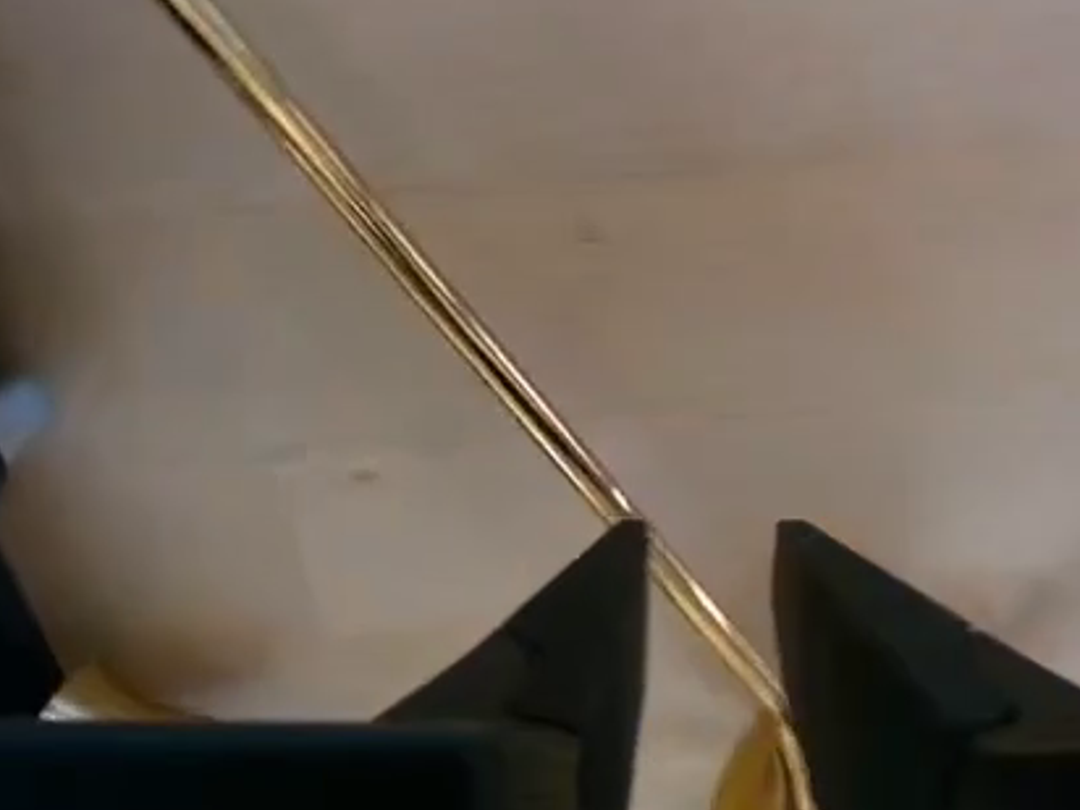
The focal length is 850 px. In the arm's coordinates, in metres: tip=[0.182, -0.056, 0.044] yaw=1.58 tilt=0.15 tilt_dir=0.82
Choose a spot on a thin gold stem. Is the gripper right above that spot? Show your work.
Thin gold stem: at (363, 208)
Spot straight below the gripper: (650, 375)
Offset right in the picture ≈ -0.050 m
Offset up in the picture ≈ 0.033 m
Picture right, in the arm's axes = (cos(yaw), sin(yaw)) = (cos(1.58), sin(1.58)) = (-0.009, 1.000)
Picture up, in the arm's axes = (-sin(yaw), cos(yaw)) = (-1.000, -0.009)
Move = offset right × picture right + offset up × picture up = -0.050 × (-0.009, 1.000) + 0.033 × (-1.000, -0.009) = (-0.033, -0.050) m
Goal = tip + move = (0.182, -0.056) + (-0.033, -0.050) = (0.149, -0.106) m
Distance to move = √((-0.033)² + (-0.050)²) = 0.060 m
Lined up (within 0.02 m)? 0.060 ≥ 0.02, so no
